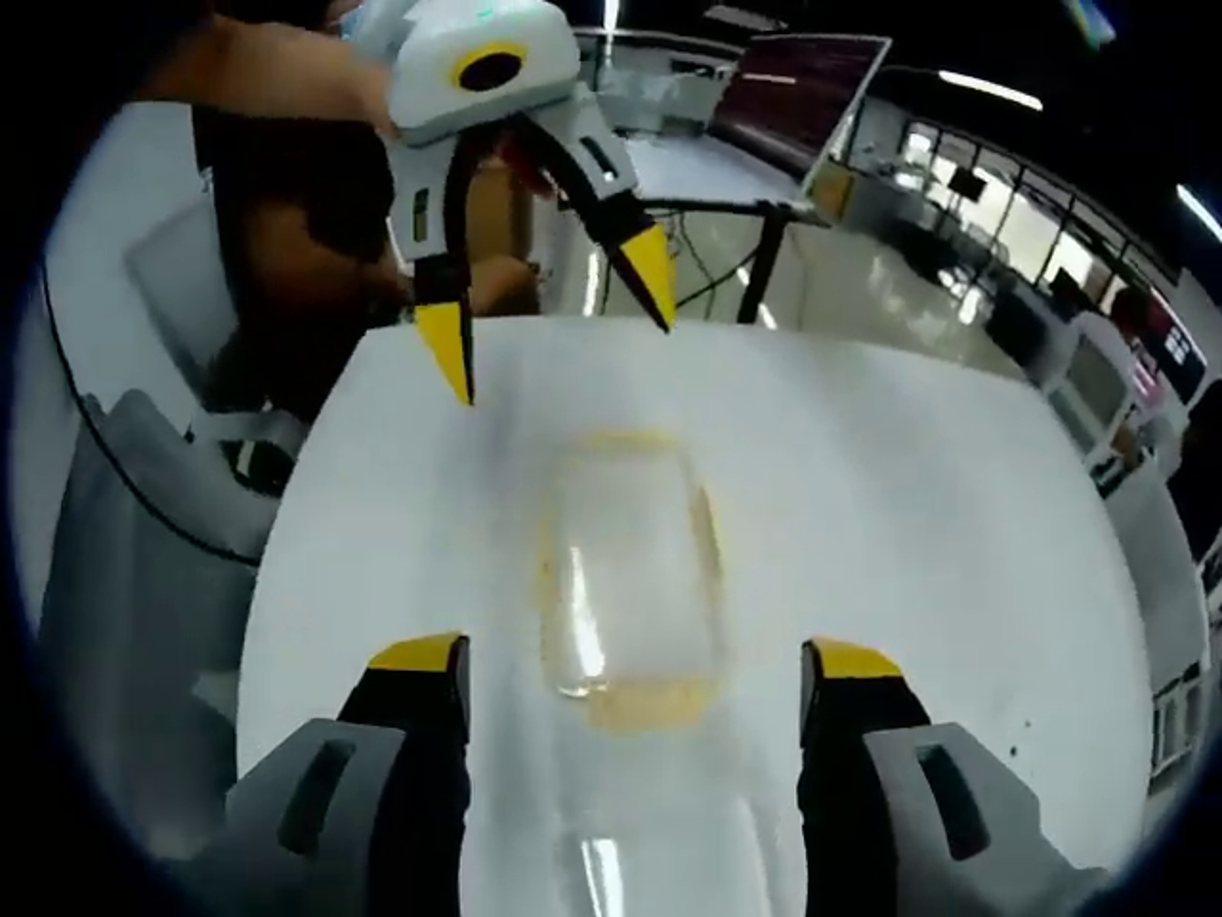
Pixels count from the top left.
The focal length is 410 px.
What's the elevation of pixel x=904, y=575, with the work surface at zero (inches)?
0.0 inches.
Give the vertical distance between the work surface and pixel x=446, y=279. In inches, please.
6.2 inches.
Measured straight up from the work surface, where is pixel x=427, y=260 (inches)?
6.5 inches.
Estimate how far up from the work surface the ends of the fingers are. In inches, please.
3.8 inches.
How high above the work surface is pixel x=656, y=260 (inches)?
6.2 inches.
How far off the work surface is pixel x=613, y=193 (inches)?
7.3 inches.
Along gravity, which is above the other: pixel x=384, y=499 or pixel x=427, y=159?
Pixel x=427, y=159.
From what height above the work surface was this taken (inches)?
9.1 inches.
